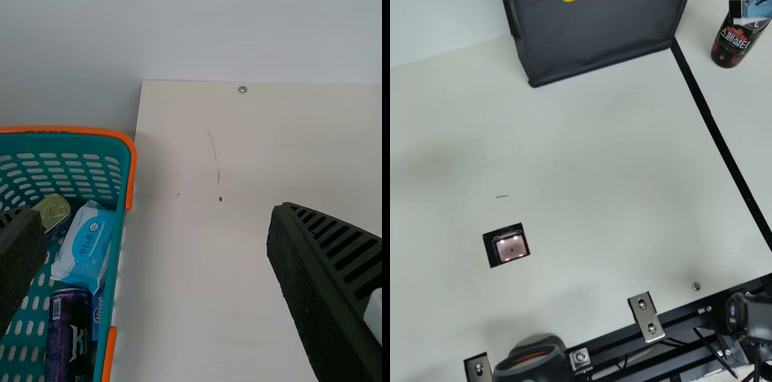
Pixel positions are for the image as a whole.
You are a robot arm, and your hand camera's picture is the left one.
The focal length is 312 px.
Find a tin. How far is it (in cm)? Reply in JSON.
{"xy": [53, 210], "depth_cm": 52.4}
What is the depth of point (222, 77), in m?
0.525
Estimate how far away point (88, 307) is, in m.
0.463
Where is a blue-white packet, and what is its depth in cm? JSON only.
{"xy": [86, 247], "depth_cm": 49.0}
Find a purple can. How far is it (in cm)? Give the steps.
Position in the image: (69, 334)
Edge pixels: (47, 335), (91, 335)
Apparent span = 91 − 47 = 44 px
True span ≈ 5.9 cm
Depth = focal length × true span ÷ apparent span = 312 × 5.9 ÷ 44 = 41.8 cm
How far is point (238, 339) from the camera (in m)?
0.342
